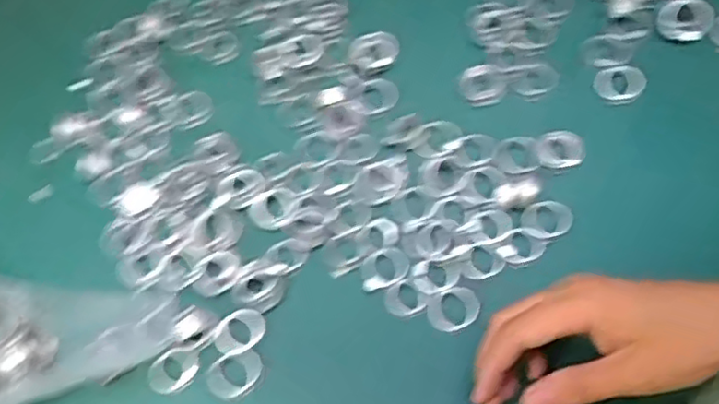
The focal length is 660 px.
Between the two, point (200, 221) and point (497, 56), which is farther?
point (497, 56)

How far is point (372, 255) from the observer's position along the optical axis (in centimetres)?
42.6

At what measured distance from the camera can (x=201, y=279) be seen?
1.398ft

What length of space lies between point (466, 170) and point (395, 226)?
6.2 centimetres

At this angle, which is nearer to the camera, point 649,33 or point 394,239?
point 394,239

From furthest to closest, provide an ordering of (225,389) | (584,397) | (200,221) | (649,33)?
(649,33) > (200,221) > (225,389) > (584,397)

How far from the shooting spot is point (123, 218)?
452 millimetres

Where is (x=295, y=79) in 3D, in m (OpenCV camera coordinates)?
(-0.047, -0.091, 0.491)

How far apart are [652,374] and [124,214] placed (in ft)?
1.11

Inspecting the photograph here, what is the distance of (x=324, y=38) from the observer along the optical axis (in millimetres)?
503

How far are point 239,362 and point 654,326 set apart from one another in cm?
23.4

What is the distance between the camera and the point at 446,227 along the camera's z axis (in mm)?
423

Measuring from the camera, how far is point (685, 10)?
0.48 metres

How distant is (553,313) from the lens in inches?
12.36

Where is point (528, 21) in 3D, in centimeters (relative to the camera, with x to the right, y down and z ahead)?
(12.7, -13.6, 49.9)

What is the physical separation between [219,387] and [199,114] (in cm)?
19.7

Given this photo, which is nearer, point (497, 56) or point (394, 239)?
point (394, 239)

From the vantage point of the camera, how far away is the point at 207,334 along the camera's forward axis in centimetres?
41.2

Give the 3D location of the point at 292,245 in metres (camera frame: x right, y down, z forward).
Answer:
(-0.044, 0.029, 0.433)

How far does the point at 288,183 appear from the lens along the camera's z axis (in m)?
0.45

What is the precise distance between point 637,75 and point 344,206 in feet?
0.74

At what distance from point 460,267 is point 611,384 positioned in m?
0.13

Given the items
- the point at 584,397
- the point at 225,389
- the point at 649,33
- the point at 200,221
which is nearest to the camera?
the point at 584,397
